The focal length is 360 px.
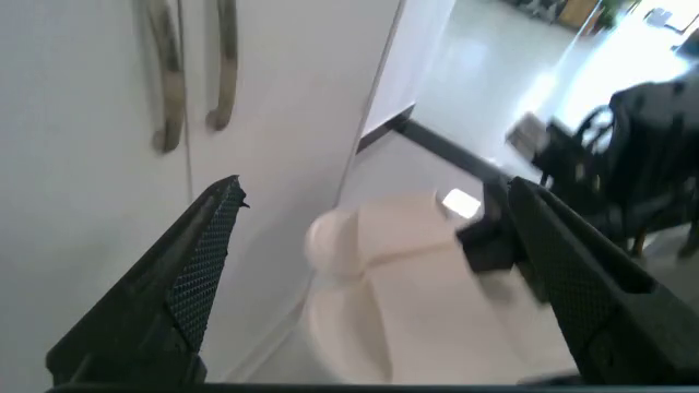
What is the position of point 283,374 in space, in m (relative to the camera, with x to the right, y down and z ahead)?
(-0.112, 0.299, 0.616)

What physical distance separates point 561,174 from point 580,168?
1.2 centimetres

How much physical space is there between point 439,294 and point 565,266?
0.617 feet

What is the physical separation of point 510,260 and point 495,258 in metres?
0.012

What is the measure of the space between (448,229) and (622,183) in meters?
0.121

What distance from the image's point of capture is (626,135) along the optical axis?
0.227m

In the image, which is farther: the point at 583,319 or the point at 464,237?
the point at 464,237

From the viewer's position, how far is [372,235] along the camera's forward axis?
301 mm

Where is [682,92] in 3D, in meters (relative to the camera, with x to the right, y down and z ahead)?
(0.216, -0.071, 0.228)

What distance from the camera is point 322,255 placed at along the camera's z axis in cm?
31.5

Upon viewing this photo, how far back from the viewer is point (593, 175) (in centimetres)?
24.4

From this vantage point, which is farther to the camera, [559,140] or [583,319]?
[559,140]

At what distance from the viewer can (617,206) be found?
240 mm

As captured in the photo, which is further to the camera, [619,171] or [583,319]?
[619,171]

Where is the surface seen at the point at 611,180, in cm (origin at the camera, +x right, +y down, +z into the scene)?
(17.7, -1.5, 23.9)

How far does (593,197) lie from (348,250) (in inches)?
7.32

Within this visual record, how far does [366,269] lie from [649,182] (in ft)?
0.659

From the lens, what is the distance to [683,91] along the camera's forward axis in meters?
0.229

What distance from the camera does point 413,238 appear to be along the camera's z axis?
293 mm

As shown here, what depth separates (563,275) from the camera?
94 millimetres

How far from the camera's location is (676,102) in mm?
224
